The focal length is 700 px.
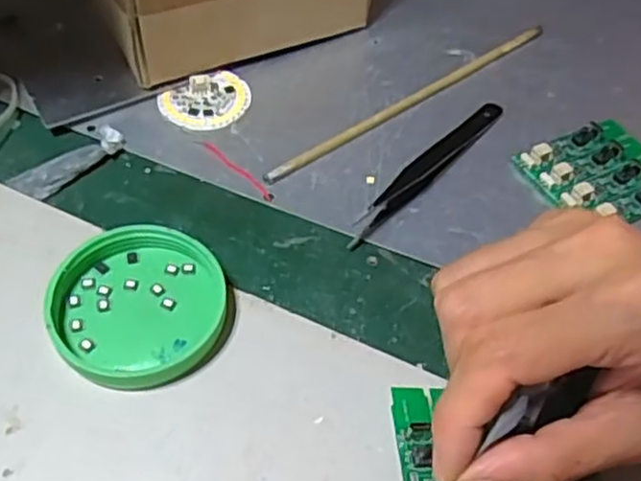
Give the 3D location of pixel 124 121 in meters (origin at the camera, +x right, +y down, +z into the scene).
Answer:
(-0.094, -0.057, 0.341)

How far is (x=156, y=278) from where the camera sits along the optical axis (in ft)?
0.90

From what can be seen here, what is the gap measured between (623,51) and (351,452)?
28.4 cm

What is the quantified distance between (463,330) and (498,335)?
1.1 centimetres

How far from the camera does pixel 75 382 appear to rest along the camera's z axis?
0.25 meters

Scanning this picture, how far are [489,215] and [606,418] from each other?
125 millimetres

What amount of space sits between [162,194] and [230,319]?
0.08 meters

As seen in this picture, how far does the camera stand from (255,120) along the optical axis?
0.35 m

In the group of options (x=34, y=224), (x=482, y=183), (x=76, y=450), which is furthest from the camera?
(x=482, y=183)

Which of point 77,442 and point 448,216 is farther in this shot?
point 448,216

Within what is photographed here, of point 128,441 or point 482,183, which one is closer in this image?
point 128,441

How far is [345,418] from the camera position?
9.56 inches

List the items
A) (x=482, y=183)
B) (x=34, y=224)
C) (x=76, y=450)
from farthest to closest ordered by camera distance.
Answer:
(x=482, y=183) > (x=34, y=224) > (x=76, y=450)

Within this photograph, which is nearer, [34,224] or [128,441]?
[128,441]

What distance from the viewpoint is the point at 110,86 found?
0.35m

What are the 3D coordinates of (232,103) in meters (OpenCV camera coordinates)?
(-0.044, -0.067, 0.353)

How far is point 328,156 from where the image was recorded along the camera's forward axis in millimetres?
334

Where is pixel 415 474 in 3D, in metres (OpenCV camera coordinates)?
(0.030, 0.075, 0.220)

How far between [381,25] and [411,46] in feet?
0.07

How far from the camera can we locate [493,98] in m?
0.36

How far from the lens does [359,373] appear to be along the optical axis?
9.99 inches

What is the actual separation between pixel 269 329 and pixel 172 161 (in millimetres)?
109

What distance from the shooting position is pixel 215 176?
0.33m
